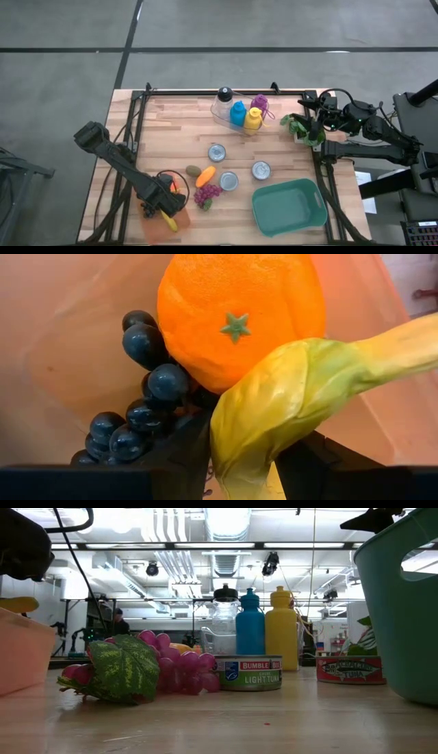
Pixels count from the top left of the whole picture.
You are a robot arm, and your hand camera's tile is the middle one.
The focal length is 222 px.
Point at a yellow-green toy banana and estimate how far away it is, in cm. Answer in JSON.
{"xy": [287, 402], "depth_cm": 6.4}
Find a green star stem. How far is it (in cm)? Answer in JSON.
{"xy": [235, 326], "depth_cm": 7.9}
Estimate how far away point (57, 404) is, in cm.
15.6
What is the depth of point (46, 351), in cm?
14.1
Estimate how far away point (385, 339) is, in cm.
6.3
